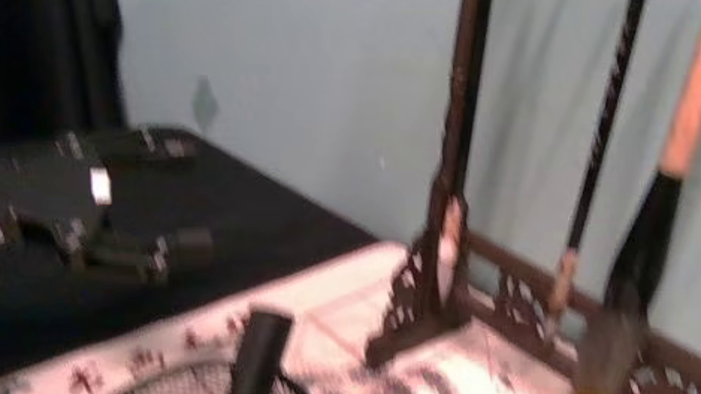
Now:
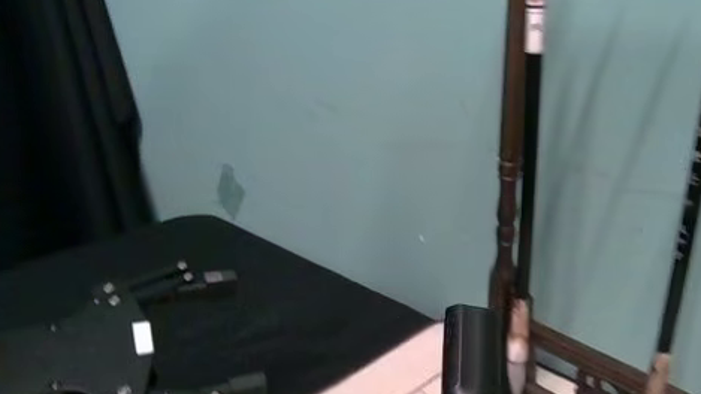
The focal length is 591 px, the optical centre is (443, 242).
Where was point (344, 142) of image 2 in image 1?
[319, 61]
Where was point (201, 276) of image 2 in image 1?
[162, 145]
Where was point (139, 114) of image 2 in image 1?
[122, 19]
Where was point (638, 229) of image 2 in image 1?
[577, 162]
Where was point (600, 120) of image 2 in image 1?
[554, 55]
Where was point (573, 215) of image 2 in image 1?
[521, 146]
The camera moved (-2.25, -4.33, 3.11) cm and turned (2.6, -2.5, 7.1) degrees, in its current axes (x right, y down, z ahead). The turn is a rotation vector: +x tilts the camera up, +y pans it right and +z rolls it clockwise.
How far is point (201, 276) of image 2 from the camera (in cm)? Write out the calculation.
Same point in image 1: (162, 145)
Lens distortion: small
Without the rotation = (162, 145) rotated by (-2.6, 2.5, -7.1) degrees = (186, 207)
Disparity in y = 207 - 276 = -69 px
Pixels from centre = 207 - 242 = -35 px
Depth = (focal length · move down - pixels from centre · move ahead) / disparity = (591 · (-4.33) - (-35) · 3.11) / (-69) = (-2559.03 - (-108.85)) / (-69) = -2450.18 / (-69) = 35.5 cm
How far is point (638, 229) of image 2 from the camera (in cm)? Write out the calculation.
Same point in image 1: (577, 162)
Lens distortion: small
Without the rotation = (577, 162) rotated by (-2.6, 2.5, -7.1) degrees = (594, 171)
Disparity in y = 171 - 229 = -58 px
Pixels from centre = 171 - 242 = -71 px
Depth = (focal length · move down - pixels from centre · move ahead) / disparity = (591 · (-4.33) - (-71) · 3.11) / (-58) = (-2559.03 - (-220.81)) / (-58) = -2338.22 / (-58) = 40.3 cm
